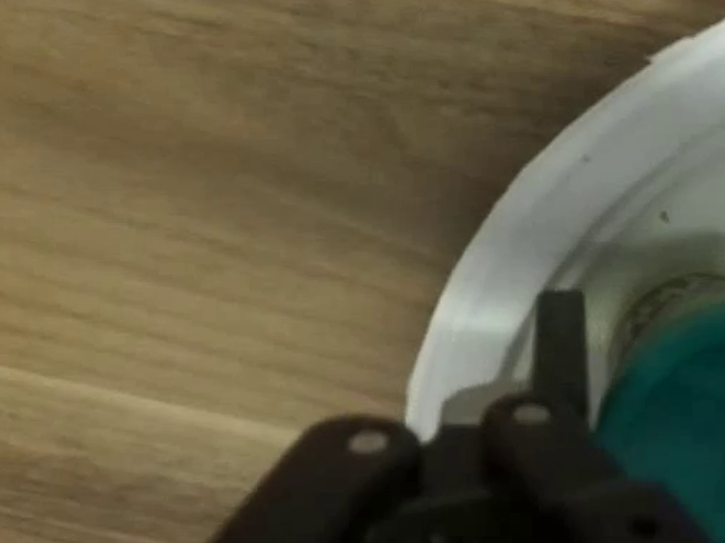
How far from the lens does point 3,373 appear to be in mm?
240

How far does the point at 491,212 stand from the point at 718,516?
73mm

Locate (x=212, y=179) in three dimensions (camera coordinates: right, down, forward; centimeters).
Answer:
(-2.8, -1.8, 21.3)

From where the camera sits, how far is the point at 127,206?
218 mm

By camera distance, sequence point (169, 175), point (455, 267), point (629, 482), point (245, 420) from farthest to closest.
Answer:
1. point (245, 420)
2. point (169, 175)
3. point (455, 267)
4. point (629, 482)

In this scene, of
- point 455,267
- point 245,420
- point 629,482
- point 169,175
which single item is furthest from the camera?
point 245,420

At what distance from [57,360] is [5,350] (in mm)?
11

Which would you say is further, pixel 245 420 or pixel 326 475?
pixel 245 420

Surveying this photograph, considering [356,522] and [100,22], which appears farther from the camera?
[100,22]

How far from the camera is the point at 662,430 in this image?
163 mm

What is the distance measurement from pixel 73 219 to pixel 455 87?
8.1 centimetres

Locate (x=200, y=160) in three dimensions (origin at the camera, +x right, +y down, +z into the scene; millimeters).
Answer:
(-30, -22, 211)

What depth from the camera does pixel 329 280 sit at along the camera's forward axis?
0.715ft

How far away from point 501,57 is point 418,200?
0.033 metres

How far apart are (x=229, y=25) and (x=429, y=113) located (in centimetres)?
4.0

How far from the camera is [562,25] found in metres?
0.188

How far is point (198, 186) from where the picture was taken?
0.214 metres

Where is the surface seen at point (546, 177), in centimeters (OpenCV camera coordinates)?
(3.2, -1.6, 18.0)

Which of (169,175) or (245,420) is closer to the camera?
(169,175)

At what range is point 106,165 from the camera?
0.706 feet

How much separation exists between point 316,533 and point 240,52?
11.8 centimetres

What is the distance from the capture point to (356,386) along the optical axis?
0.746 ft

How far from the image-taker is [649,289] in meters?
0.204
